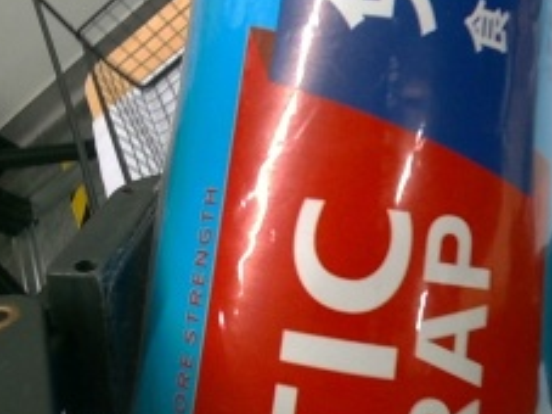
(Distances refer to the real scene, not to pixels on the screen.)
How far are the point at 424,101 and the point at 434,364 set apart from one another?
0.030 m

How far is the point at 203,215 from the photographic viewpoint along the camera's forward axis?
0.066m

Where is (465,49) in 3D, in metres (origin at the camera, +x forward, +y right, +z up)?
(0.062, 0.023, 0.019)

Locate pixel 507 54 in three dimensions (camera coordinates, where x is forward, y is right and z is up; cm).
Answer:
(6.4, 2.9, 1.9)

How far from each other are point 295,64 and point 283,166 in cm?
1.3

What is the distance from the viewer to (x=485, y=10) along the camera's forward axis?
63 mm

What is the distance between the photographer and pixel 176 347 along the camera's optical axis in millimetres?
66

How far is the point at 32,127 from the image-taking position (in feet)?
4.437

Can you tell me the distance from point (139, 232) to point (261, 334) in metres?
0.029

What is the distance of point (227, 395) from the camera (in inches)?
2.44

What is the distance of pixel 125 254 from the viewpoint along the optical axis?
0.076 meters

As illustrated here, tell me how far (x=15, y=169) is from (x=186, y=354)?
1.279 m

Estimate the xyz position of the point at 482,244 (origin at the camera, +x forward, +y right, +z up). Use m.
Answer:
(0.062, 0.024, -0.004)

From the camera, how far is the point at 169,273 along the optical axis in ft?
0.225

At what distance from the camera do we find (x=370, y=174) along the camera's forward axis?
0.199 ft

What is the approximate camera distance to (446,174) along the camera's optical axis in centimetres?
6.1

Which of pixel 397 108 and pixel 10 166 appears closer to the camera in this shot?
pixel 397 108

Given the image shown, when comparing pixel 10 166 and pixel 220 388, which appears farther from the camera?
pixel 10 166

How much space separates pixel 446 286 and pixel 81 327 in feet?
0.157

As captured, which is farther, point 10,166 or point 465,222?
point 10,166

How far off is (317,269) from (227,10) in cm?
3.5
